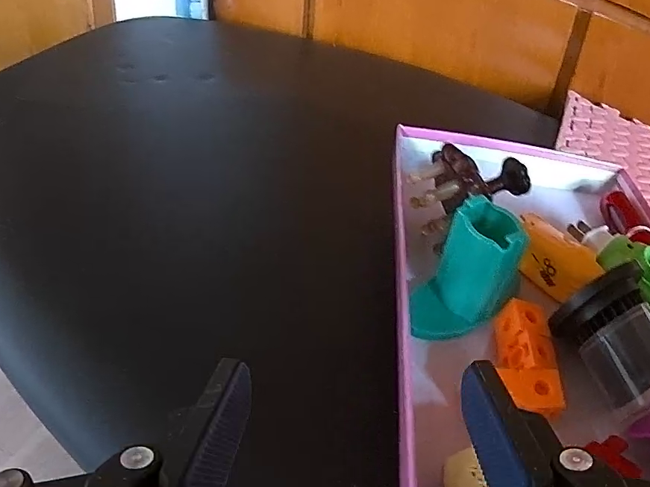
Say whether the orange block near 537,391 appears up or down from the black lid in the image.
down
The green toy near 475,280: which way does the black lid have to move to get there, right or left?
left
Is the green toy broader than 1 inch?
yep
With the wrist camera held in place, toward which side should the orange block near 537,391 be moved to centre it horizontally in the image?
left
